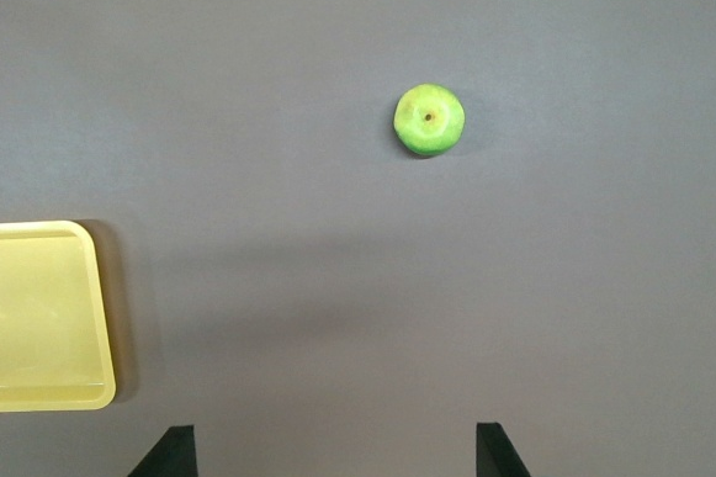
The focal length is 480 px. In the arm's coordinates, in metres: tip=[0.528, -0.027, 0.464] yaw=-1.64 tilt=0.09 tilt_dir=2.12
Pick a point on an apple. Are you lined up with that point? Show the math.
Apple: at (429, 121)
Spot straight below the gripper: (383, 244)
Gap right in the picture: about 0.055 m
Gap up in the picture: about 0.147 m
Picture right, in the arm's axes = (cos(yaw), sin(yaw)) = (cos(-1.64), sin(-1.64)) = (-0.069, -0.998)
Picture up, in the arm's axes = (-sin(yaw), cos(yaw)) = (0.998, -0.069)
Move = gap right * picture right + gap up * picture up = 0.055 * (-0.069, -0.998) + 0.147 * (0.998, -0.069) = (0.143, -0.065) m
Target = tip + move = (0.528, -0.027) + (0.143, -0.065) = (0.671, -0.092) m
Distance to move = sqrt(0.143^2 + (-0.065)^2) = 0.157 m
Lined up (within 0.02 m)? 0.157 >= 0.02, so no
